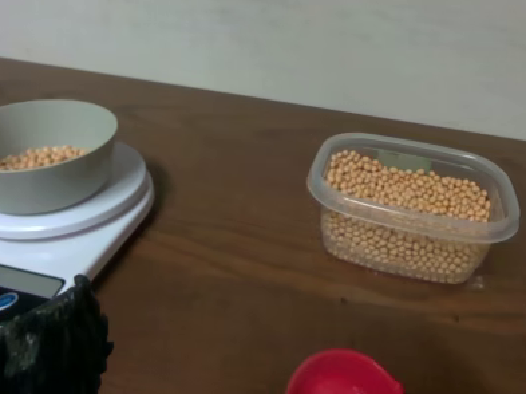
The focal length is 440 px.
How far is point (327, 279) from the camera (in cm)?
33.9
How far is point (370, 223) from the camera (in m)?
0.317
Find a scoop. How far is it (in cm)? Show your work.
Location: (337, 375)
Edge pixels: (292, 375), (390, 375)
Span in pixels = 390 - 292 = 98 px
True span: about 5.3 cm
Depth = focal length * true span / span in pixels = 440 * 5.3 / 98 = 23.8 cm
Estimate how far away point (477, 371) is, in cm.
28.0
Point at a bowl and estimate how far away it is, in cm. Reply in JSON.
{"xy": [22, 126], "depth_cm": 36.6}
